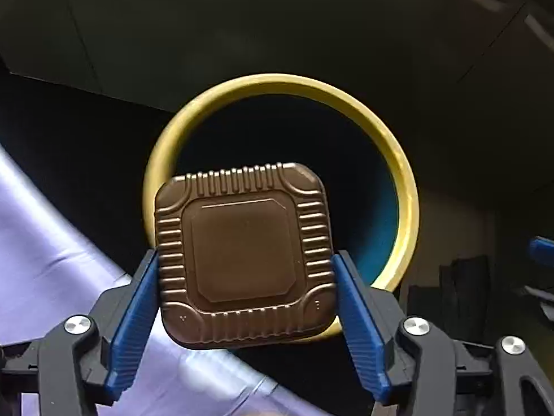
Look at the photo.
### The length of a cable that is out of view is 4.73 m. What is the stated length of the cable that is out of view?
4.73 m

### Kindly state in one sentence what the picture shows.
The picture shows a two-fingered gripper holding a brown square tray over a round, yellow-rimmed container.

### Quick one: depth of the yellow-rimmed blue bin at 404,192?
about 290 millimeters

### the brown ribbed square tray at 243,255 how wide
about 56 millimeters

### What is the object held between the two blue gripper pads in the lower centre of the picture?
A brown ribbed square tray

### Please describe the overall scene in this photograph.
A gripper with blue ribbed pads holds a brown, square plastic tray with ribbed edges above a round container with a yellow rim and a dark blue interior. Pale lavender material lies at the lower left, and the rest of the surroundings are mostly dark.

